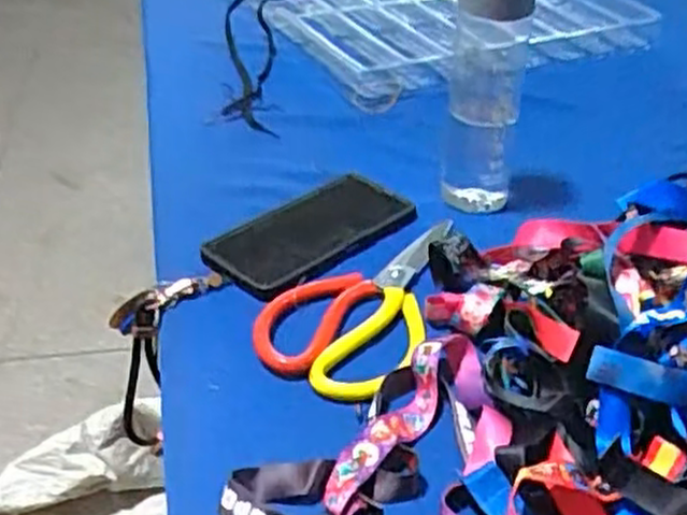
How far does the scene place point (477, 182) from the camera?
0.686 metres

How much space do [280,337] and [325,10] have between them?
0.585 m

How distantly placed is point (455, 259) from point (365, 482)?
0.638 ft

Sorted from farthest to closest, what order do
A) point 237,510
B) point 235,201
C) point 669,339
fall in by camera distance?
point 235,201 > point 669,339 > point 237,510

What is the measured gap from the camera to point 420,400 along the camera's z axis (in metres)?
0.500

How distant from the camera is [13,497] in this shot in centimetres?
89.5

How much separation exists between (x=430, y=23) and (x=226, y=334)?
62.1 cm

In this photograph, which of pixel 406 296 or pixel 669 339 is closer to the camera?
pixel 669 339

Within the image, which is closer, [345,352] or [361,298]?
[345,352]

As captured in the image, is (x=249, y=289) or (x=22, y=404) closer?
(x=249, y=289)

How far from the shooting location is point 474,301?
0.537 meters

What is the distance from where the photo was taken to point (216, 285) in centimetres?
60.1

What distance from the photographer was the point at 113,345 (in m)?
1.656

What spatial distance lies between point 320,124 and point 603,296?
38.8cm

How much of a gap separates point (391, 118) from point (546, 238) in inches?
12.26

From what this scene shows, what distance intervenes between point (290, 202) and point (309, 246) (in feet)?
0.219

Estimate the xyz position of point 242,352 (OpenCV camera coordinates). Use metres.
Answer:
(-0.064, 0.061, 0.534)

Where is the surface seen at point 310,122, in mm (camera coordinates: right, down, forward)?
(-31, -130, 801)

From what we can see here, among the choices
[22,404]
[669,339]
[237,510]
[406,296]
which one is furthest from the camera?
[22,404]

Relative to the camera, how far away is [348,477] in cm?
43.7

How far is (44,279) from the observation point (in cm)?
192.4

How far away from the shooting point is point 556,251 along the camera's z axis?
0.573 m

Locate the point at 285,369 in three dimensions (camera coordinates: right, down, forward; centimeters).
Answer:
(-3.6, 7.0, 52.2)
